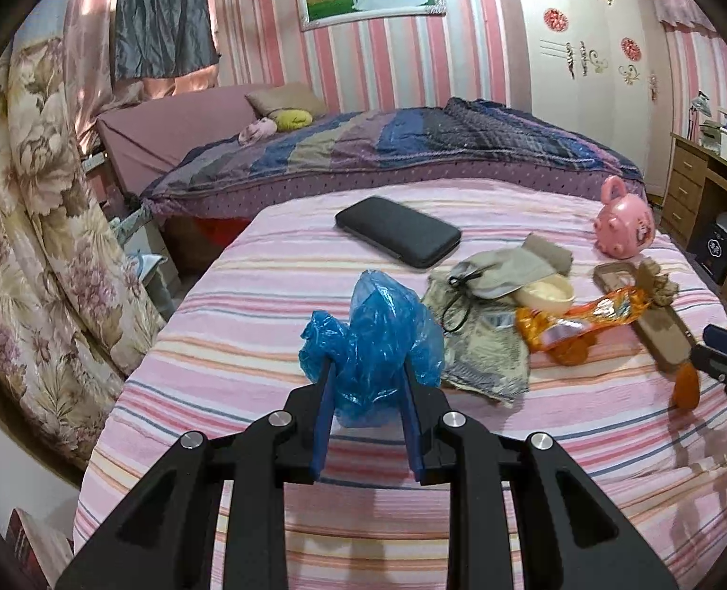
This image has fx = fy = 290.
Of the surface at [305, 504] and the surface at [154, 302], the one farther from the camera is the surface at [154, 302].
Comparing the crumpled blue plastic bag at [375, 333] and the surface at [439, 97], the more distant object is the surface at [439, 97].
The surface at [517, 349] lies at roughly 188 millimeters from the camera.
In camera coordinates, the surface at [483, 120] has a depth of 1077 millimeters.
